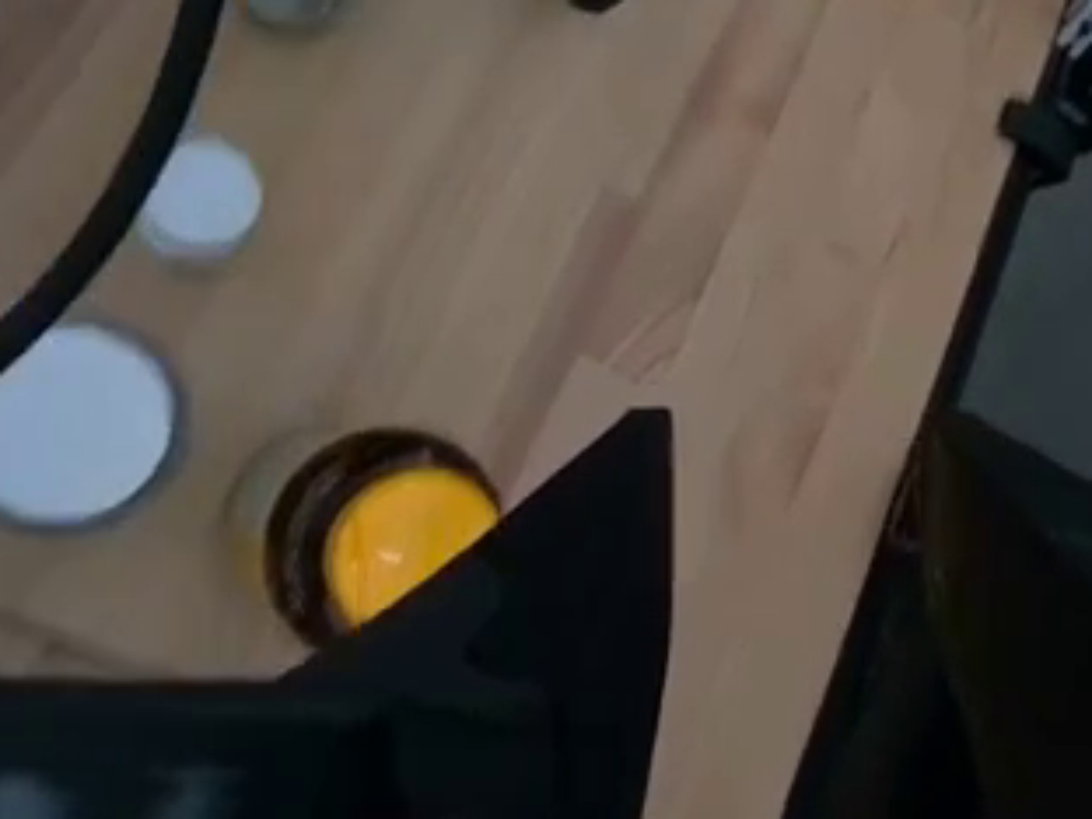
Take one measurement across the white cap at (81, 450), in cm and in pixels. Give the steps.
Actual span ~ 4.5 cm
Opposite edges: (8, 367), (127, 501)
Apparent span = sqrt((127 - 8)**2 + (501 - 367)**2) = 179 px
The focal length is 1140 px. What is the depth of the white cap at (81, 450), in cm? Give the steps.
Distance = focal length * actual span / apparent span = 1140 * 4.5 / 179 = 28.7 cm
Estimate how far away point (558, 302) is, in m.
0.535
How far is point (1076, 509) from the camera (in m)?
0.082
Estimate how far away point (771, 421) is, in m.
0.584
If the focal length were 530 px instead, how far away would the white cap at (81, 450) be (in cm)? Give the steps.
Distance = focal length * actual span / apparent span = 530 * 4.5 / 179 = 13.3 cm
